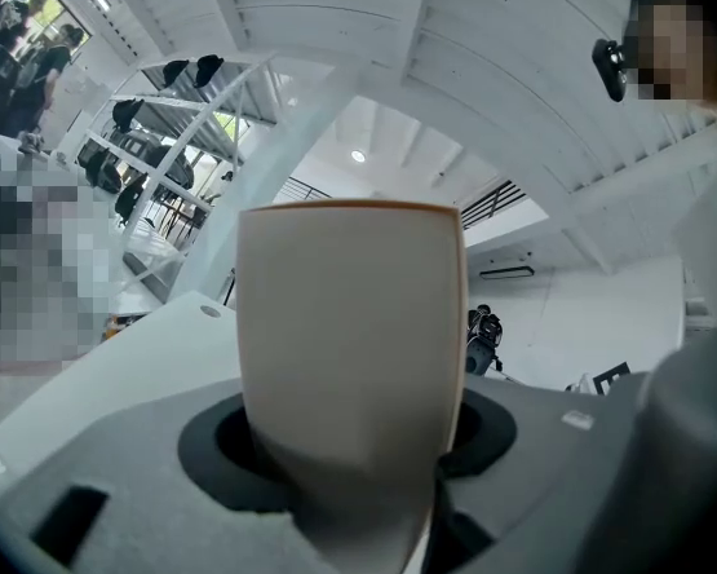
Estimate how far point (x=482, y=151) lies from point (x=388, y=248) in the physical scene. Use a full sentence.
distance from point (x=388, y=248) to point (x=482, y=151) is roughly 202 centimetres
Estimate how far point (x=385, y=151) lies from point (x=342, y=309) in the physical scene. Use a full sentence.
distance from point (x=342, y=309) to point (x=385, y=151) is roughly 814 centimetres
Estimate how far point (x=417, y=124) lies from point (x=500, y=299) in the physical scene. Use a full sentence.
distance from point (x=500, y=299) to point (x=417, y=124) is roughly 520 centimetres
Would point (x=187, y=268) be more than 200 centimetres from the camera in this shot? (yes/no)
no
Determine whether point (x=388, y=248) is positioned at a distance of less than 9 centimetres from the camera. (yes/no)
yes
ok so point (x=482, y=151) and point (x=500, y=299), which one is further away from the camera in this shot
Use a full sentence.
Depth comparison of point (x=482, y=151) and point (x=500, y=299): the farther is point (x=500, y=299).
